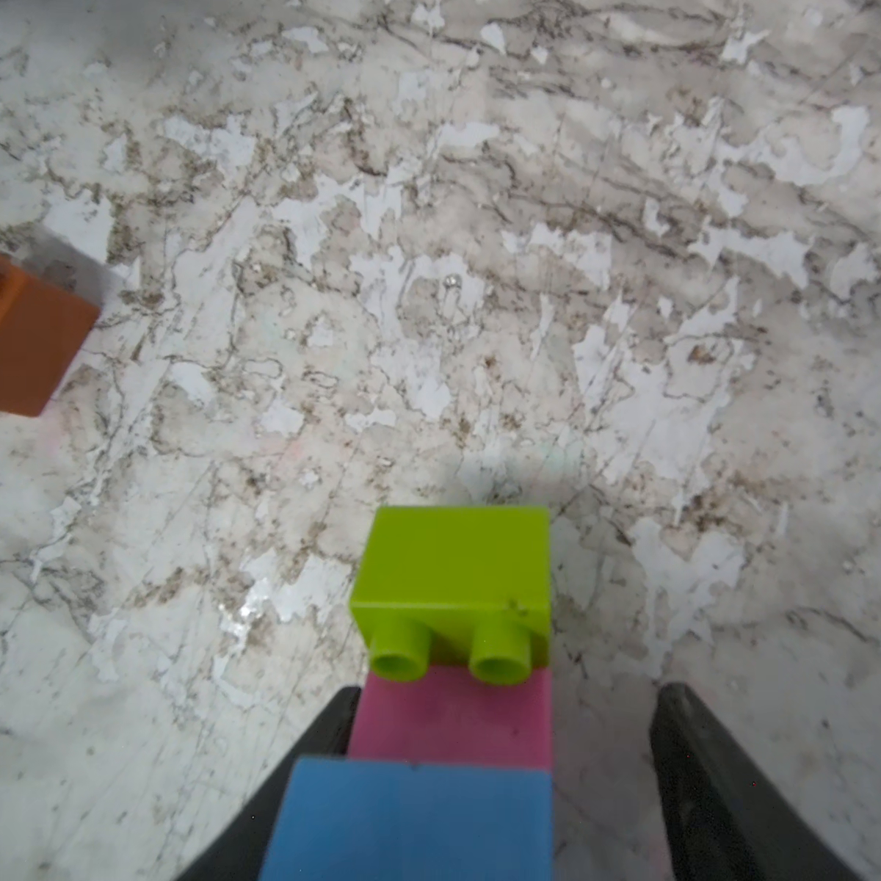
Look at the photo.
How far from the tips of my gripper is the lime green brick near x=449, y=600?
about 3.6 cm
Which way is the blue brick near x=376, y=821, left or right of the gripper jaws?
left
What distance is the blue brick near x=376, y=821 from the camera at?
about 5.6 cm
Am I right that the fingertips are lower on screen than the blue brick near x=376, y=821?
no
